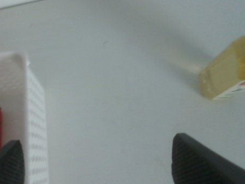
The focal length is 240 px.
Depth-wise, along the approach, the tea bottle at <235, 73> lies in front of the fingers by 202mm.
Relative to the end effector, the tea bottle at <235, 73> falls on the right.
